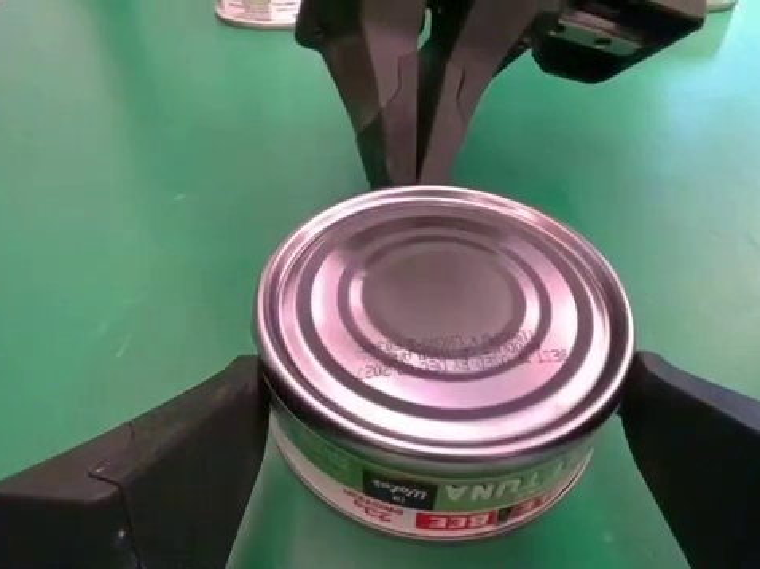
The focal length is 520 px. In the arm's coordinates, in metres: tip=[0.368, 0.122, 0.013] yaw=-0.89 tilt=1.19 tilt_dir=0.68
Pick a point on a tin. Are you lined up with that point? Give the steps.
Tin: at (442, 370)
Where the gripper would land if it went straight down: (448, 376)
Gap right in the picture ≈ -0.003 m
Gap up in the picture ≈ -0.008 m
Picture right, in the arm's axes = (cos(yaw), sin(yaw)) = (cos(-0.89), sin(-0.89)) = (0.629, -0.777)
Picture up, in the arm's axes = (-sin(yaw), cos(yaw)) = (0.777, 0.629)
Move = gap right * picture right + gap up * picture up = -0.003 * (0.629, -0.777) + (-0.008) * (0.777, 0.629) = (-0.008, -0.003) m
Target = tip + move = (0.368, 0.122) + (-0.008, -0.003) = (0.360, 0.119) m
Distance to move = sqrt((-0.008)^2 + (-0.003)^2) = 0.009 m
Lined up (within 0.02 m)? 0.009 < 0.02, so yes
